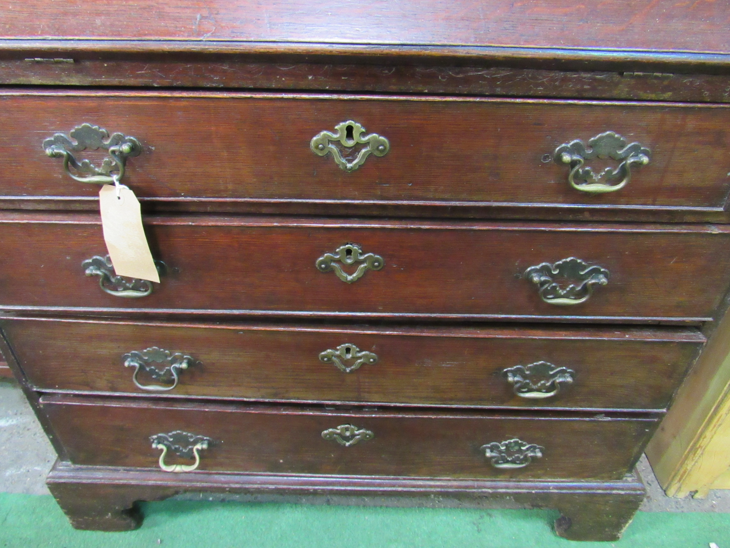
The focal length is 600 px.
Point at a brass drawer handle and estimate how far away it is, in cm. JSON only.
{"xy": [603, 153], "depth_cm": 63.8}
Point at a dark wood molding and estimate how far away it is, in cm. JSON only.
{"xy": [131, 488], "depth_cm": 91.4}
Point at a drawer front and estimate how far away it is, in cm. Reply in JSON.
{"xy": [360, 361], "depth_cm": 78.7}
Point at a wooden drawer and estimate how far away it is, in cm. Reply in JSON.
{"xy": [330, 457], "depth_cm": 89.7}
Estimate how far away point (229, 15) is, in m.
0.605
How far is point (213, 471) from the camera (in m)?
0.914
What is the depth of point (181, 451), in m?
0.880
